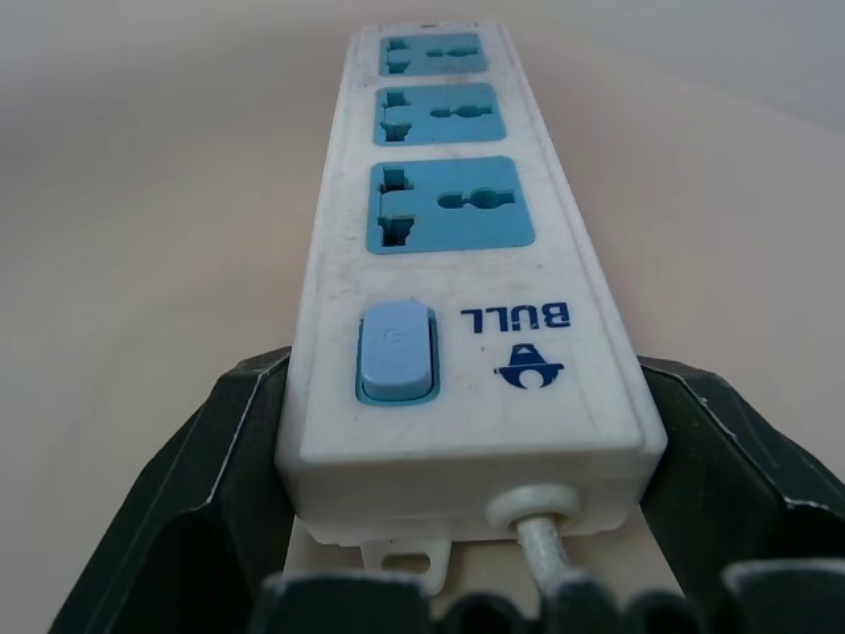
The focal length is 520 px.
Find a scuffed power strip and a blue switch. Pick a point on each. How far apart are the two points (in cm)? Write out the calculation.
Scuffed power strip: at (468, 402), depth ≈ 7.4 cm
Blue switch: at (394, 359), depth ≈ 7.6 cm
Offset across the image ≈ 1.2 cm
Depth offset = 7.6 − 7.4 = 0.2 cm
Distance = √(offset across the image² + depth offset²) = √(1.2² + 0.2²) = 1.2 cm
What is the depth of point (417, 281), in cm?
9.0
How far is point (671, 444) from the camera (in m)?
0.072
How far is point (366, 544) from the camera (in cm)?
8.3
